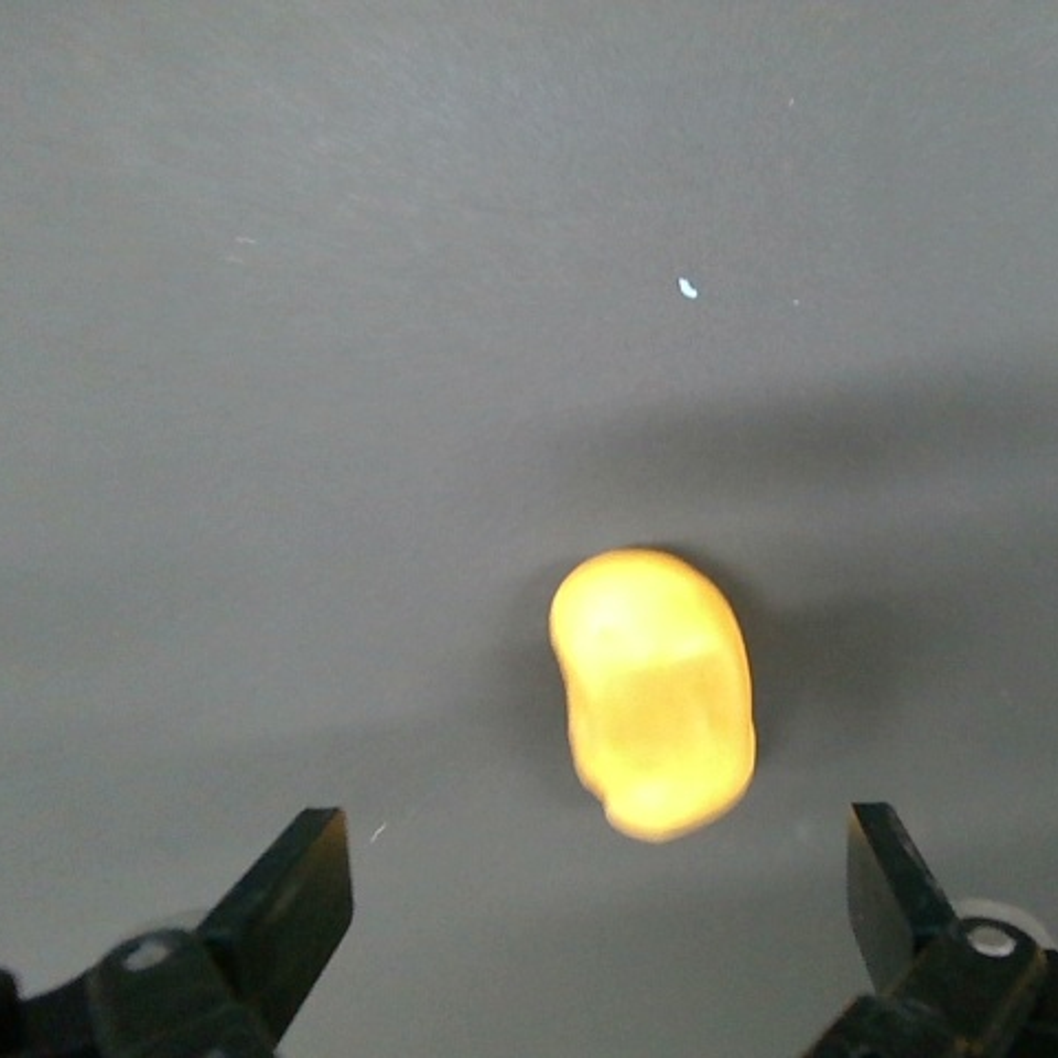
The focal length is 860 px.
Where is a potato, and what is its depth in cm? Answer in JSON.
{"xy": [653, 693], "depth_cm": 26.1}
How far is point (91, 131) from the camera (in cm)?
24.6
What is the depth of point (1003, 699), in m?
0.308
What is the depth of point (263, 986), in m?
0.118
